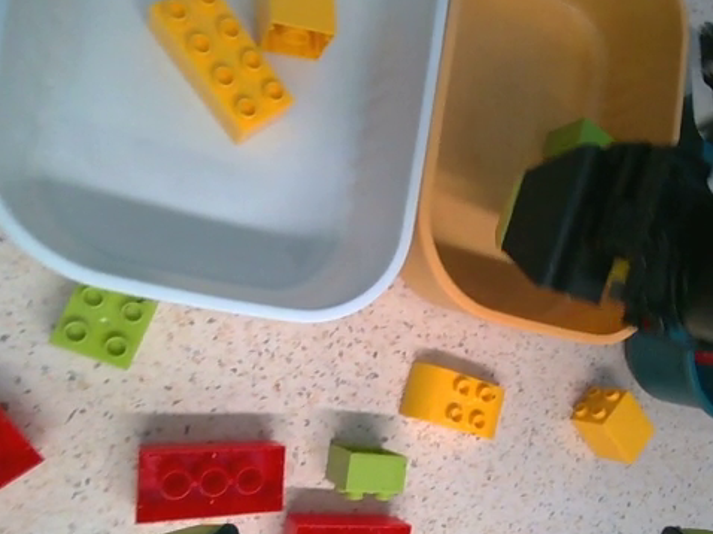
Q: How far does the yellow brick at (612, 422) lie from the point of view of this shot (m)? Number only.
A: 0.371
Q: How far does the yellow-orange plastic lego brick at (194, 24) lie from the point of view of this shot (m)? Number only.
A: 0.258
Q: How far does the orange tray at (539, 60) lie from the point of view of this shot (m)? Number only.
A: 0.376
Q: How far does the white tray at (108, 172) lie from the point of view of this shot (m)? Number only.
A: 0.258
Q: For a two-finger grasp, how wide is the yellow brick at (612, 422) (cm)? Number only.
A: 4.1
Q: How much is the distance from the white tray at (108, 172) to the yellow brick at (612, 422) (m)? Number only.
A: 0.310
